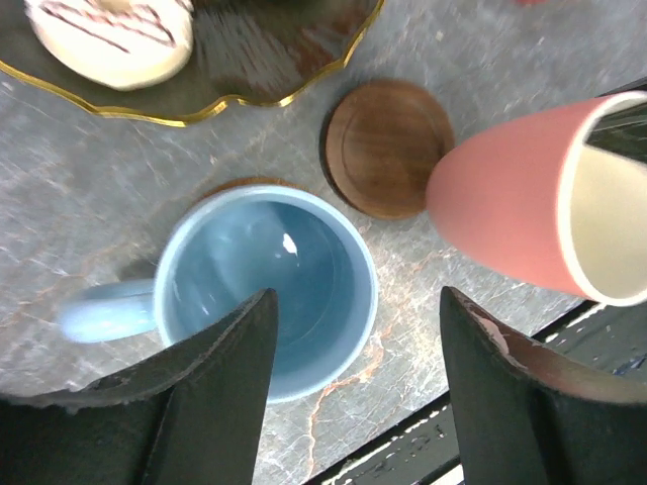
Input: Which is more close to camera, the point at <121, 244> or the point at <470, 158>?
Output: The closer one is the point at <470, 158>.
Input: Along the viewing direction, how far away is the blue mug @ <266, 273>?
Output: It's roughly 26.2 cm from the lens.
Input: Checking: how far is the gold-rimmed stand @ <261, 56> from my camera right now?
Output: The gold-rimmed stand @ <261, 56> sits about 24.3 cm away.
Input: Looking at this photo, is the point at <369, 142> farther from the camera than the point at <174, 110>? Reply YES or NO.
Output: YES.
